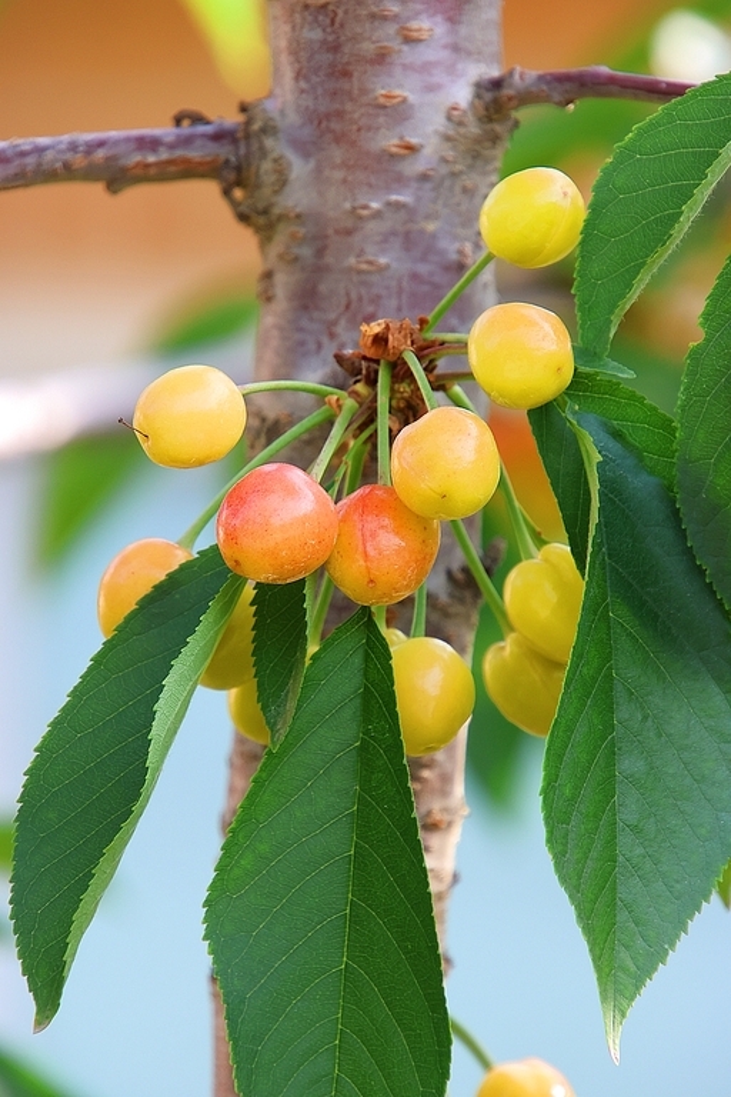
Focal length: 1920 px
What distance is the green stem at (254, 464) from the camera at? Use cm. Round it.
34
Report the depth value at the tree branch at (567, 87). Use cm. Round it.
36
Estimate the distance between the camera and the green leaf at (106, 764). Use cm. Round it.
32
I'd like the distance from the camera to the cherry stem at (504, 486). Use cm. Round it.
35
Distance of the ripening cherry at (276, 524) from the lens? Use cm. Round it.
29
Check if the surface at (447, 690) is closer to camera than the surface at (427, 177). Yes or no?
Yes
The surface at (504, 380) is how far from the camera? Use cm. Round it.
30
